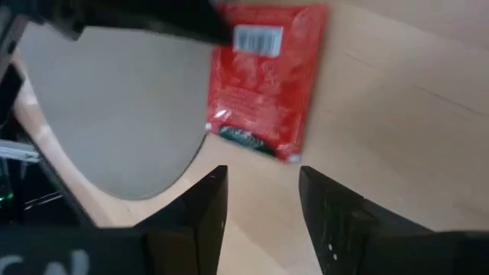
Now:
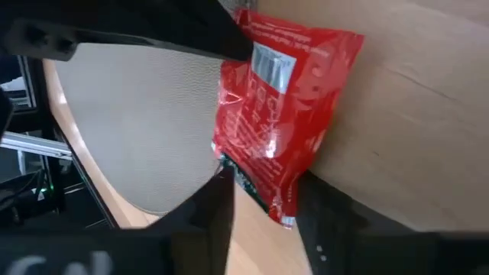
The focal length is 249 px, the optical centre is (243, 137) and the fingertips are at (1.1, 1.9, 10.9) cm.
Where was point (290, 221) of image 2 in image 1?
[297, 158]
